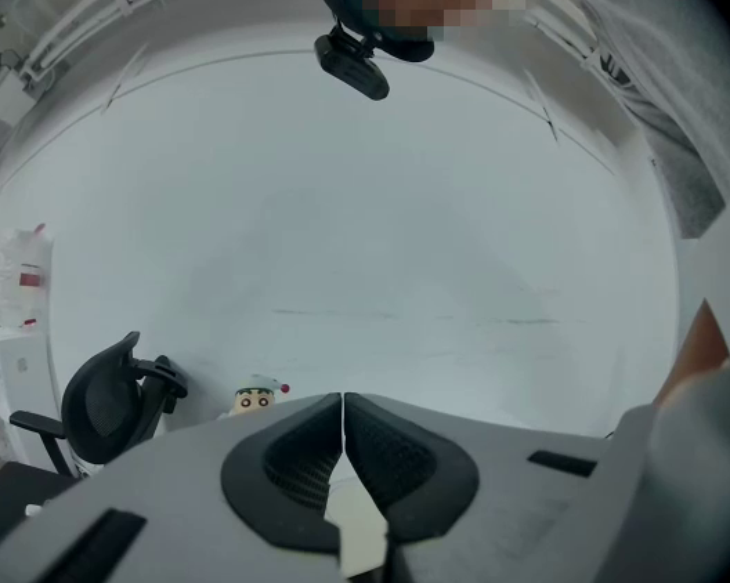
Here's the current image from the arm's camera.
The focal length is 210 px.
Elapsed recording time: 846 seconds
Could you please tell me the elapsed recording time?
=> The elapsed recording time is 846 seconds.
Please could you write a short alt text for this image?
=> A wide-angle view past a dark gripper toward a large pale surface, with a black office chair and a cartoon-faced figure nearby.
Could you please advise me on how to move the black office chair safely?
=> Hold its frame and roll gently
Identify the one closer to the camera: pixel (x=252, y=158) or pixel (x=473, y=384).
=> pixel (x=252, y=158)
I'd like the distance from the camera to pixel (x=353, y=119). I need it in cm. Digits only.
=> 57.1
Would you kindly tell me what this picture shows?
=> The picture shows a fisheye view of a room with a closed dark gripper in front, a big pale surface beyond it, a black office chair on the left and a cartoon-faced figure wearing a hat.
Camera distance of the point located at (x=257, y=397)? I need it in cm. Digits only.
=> 23.7
